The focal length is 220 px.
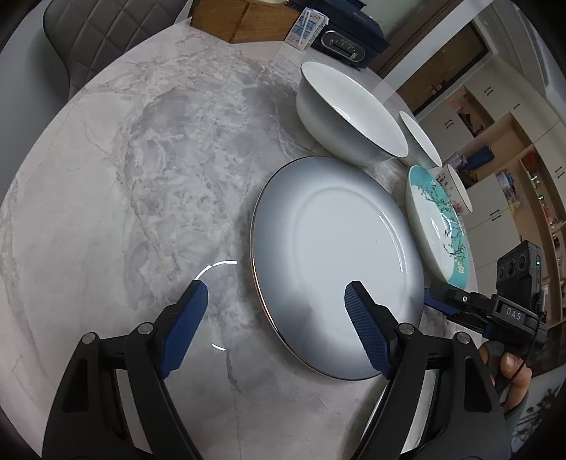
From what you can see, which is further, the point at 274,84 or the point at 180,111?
the point at 274,84

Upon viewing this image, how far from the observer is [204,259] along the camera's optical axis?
12.8cm

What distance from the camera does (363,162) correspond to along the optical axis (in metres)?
0.22

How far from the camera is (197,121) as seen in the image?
168 mm

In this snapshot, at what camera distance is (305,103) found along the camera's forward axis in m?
0.20

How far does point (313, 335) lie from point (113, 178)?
17.5 centimetres

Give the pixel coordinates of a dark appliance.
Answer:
(339, 38)

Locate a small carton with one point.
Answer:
(304, 28)

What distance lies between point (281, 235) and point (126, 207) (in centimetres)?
11.0

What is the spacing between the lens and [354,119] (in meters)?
0.28

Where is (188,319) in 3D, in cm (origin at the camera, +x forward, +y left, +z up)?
(8.6, 3.9, -4.1)

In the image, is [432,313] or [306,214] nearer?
[306,214]

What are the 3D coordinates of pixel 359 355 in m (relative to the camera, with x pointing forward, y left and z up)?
(0.139, -0.064, -0.098)

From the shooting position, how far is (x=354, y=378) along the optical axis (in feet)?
0.40

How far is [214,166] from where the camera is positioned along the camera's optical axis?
158 mm

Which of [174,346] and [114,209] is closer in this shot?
[174,346]

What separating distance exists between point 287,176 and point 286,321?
0.371 feet

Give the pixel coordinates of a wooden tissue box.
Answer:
[240, 17]

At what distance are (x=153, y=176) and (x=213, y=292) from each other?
89mm

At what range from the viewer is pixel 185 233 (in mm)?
129

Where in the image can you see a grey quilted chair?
[88,35]

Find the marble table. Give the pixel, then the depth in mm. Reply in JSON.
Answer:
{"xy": [141, 176], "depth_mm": 128}

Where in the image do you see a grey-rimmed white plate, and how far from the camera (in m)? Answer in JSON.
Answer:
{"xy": [336, 268], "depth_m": 0.169}
